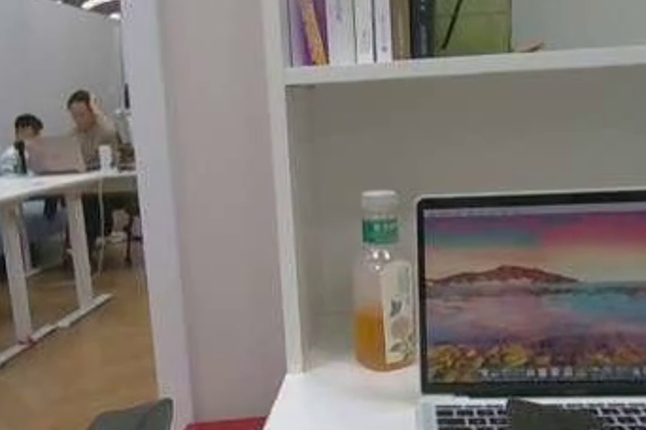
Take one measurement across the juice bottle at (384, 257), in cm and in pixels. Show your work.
True size ≈ 20.4 cm
Edges: (384, 191), (384, 370)
Size in pixels = 370 − 191 = 179 px
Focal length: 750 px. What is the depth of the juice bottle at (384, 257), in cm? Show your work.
Distance from the camera = focal length × true size / size in pixels = 750 × 20.4 / 179 = 85.5 cm
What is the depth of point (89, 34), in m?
6.190
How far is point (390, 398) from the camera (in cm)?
77.4
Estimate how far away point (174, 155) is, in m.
1.084
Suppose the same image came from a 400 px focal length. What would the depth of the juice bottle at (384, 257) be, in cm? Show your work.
Distance from the camera = focal length × true size / size in pixels = 400 × 20.4 / 179 = 45.6 cm
